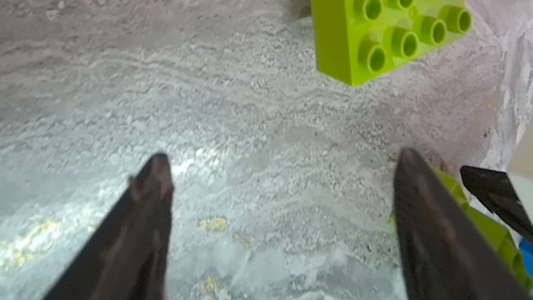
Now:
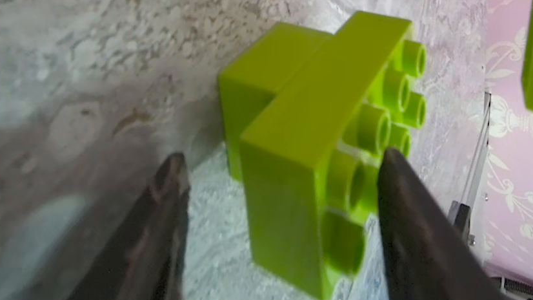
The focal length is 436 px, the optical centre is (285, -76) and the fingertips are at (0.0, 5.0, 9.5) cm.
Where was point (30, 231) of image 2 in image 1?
[210, 17]
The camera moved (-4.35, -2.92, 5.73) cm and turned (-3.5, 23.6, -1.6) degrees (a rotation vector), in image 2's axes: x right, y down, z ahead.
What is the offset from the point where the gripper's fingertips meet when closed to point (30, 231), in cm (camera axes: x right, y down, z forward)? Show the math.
Same point in image 1: (210, 17)
Lens distortion: small
Corrected for the turn = (210, 17) rotated by (3.5, -23.6, 1.6) degrees = (-3, -2)
Disparity in y = -2 - 231 = -233 px
Pixels from centre = -2 - (-76) = 74 px
Depth = (focal length × move down - pixels from centre × move ahead) / disparity = (436 × (-2.92) - 74 × 5.73) / (-233) = (-1273.12 - 424.02) / (-233) = -1697.14 / (-233) = 7.3 cm
Right of the camera ≈ -4.3 cm
Down from the camera ≈ 4.8 cm
Offset = (right, down, depth) - fingertips = (-4.3, 4.8, 7.3) - (0.0, 5.0, 9.5) = (-4.3, -0.2, -2.2) cm
Between the fingers? maybe
